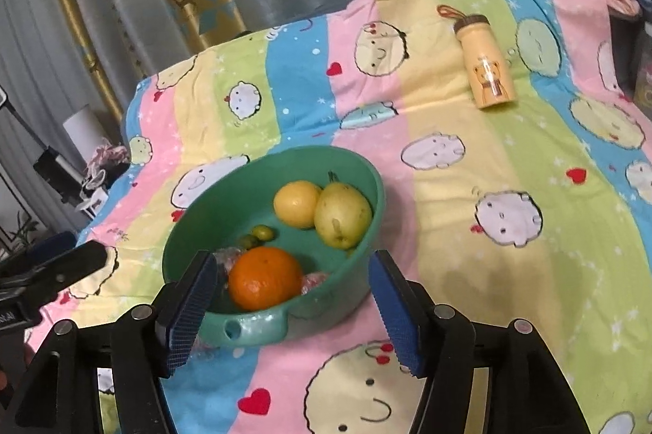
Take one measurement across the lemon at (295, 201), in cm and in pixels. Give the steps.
Actual size ≈ 5.1 cm
Edges: (290, 227), (300, 180)
Apparent size = sqrt((300 - 290)^2 + (227 - 180)^2) = 48 px
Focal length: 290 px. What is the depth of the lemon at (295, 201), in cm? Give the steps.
Depth = focal length * actual size / apparent size = 290 * 5.1 / 48 = 30.8 cm
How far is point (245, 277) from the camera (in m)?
0.227
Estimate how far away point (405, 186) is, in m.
0.306
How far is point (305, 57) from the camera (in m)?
0.492
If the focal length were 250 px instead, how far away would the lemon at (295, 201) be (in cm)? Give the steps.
Depth = focal length * actual size / apparent size = 250 * 5.1 / 48 = 26.6 cm
